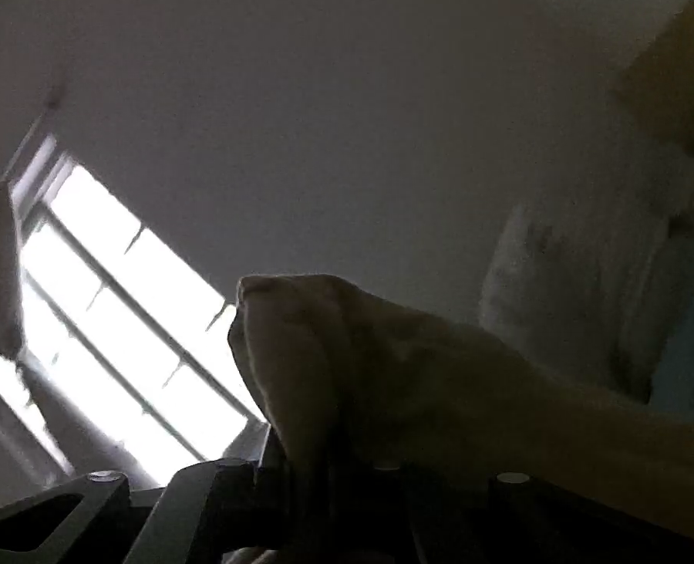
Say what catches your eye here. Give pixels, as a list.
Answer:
- bright window [113, 336]

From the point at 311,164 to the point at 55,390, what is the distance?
1.088 metres

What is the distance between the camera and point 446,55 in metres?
1.442

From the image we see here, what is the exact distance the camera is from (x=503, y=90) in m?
1.422

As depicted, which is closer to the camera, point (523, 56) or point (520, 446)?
point (520, 446)

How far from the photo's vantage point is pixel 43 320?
67.99 inches

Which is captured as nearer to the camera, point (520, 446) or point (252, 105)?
point (520, 446)

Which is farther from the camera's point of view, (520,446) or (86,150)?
(86,150)

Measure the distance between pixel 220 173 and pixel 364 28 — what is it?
567mm

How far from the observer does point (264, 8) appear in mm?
1523

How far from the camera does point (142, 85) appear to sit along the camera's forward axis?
5.241 feet

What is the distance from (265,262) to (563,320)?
2.952ft

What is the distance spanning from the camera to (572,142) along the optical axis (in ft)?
4.599

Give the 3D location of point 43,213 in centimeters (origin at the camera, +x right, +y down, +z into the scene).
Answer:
(-100.1, -23.4, 171.6)

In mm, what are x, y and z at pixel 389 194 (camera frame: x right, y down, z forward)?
(110, -225, 1480)

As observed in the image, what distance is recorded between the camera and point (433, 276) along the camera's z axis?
1468mm

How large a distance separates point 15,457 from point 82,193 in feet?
3.126

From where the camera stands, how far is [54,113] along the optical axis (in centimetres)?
165.4
